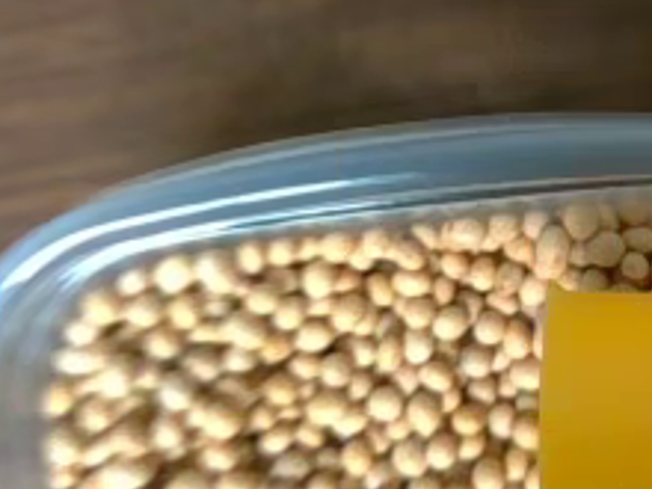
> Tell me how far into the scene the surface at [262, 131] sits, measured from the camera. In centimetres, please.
22.9 centimetres
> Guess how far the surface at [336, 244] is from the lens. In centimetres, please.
16.7 centimetres
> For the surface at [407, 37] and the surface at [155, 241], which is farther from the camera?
the surface at [407, 37]
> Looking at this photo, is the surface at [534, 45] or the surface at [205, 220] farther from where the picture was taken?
the surface at [534, 45]
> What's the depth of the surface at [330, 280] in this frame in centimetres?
17.0 centimetres
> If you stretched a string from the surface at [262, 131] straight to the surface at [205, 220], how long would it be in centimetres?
7.1 centimetres
